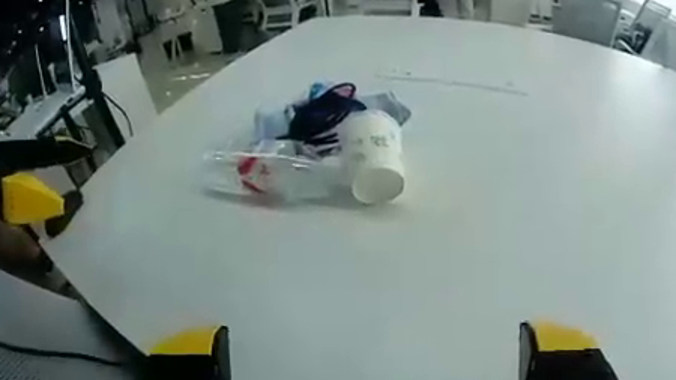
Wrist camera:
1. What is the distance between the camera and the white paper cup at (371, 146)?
About 0.311 m from the camera.
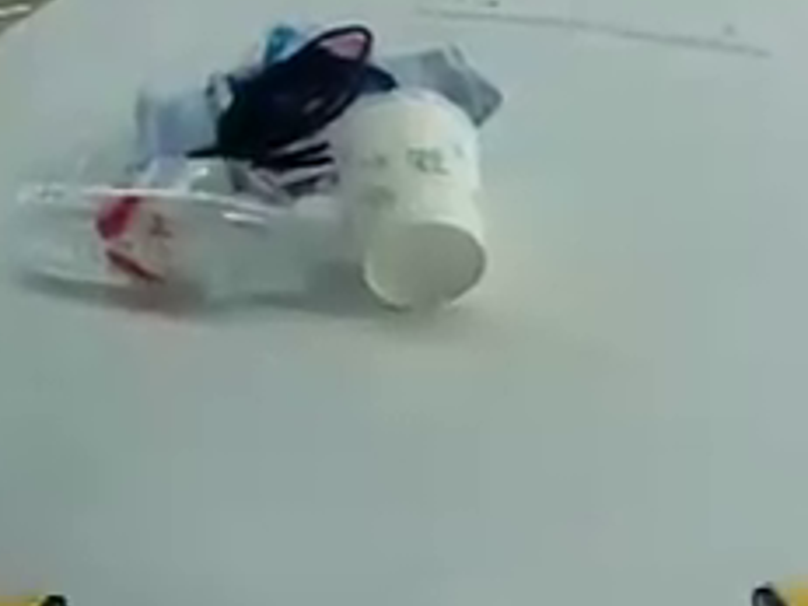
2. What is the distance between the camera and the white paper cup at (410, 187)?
About 0.306 m from the camera.
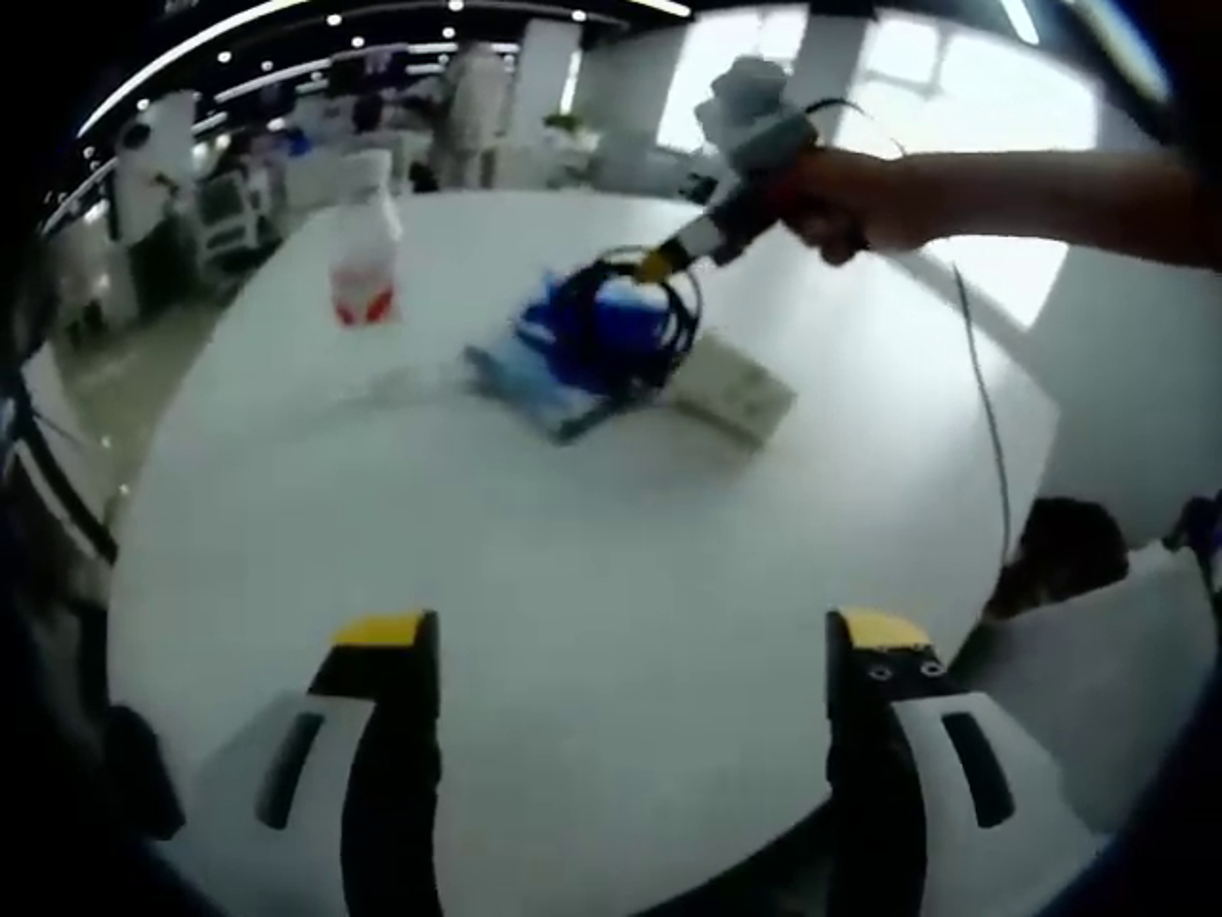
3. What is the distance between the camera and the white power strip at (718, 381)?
About 0.285 m from the camera.
